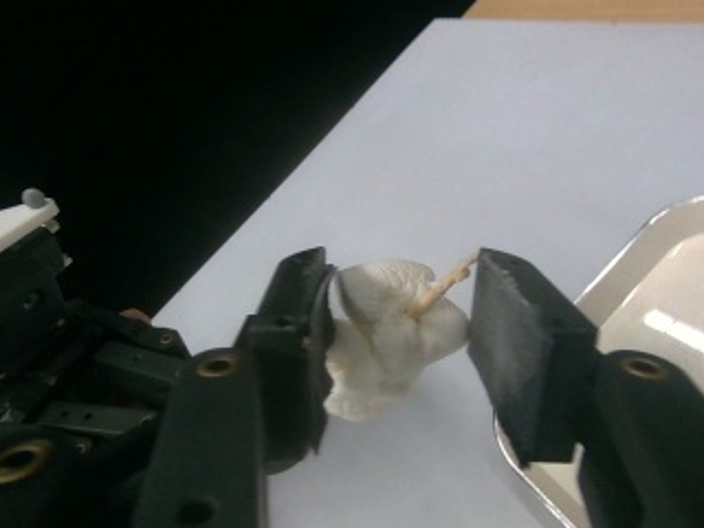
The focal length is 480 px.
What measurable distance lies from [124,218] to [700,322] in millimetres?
945

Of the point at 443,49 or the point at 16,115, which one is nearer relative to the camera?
the point at 443,49

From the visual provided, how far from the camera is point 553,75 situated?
0.335 metres

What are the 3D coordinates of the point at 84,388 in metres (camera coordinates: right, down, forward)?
(-0.100, 0.046, 0.178)

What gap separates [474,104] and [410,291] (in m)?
0.291

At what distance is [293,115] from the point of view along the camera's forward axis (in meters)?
0.956

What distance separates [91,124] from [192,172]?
0.189 meters

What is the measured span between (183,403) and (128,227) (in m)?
0.974

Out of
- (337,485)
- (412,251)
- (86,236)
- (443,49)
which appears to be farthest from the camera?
(86,236)

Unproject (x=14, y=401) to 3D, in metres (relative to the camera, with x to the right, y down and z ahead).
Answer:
(-0.115, 0.047, 0.162)

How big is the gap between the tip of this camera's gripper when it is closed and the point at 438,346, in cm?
1.8

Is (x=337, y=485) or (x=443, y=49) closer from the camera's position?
(x=337, y=485)

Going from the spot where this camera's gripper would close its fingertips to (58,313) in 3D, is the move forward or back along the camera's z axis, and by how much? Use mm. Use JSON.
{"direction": "forward", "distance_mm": 71}

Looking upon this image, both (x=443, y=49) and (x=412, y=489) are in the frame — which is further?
(x=443, y=49)

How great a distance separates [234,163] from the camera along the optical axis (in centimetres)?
95.4

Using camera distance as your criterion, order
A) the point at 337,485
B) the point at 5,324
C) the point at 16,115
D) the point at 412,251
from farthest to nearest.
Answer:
the point at 16,115, the point at 412,251, the point at 337,485, the point at 5,324

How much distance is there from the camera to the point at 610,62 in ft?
1.020

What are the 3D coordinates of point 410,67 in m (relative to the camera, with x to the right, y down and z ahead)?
(0.056, -0.189, 0.457)

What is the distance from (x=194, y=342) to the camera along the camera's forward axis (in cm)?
40.4

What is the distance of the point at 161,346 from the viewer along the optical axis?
0.186 meters

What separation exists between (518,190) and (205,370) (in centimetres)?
26.5

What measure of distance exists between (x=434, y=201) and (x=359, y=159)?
0.362 ft

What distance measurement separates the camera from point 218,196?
97.2 cm

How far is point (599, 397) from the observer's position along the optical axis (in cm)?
6.4

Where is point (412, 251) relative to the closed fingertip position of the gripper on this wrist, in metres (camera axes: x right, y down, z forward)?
(0.031, -0.014, 0.205)

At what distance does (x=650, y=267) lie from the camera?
0.218 meters

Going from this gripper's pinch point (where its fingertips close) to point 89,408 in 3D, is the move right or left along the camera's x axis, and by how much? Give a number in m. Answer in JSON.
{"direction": "left", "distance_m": 0.100}
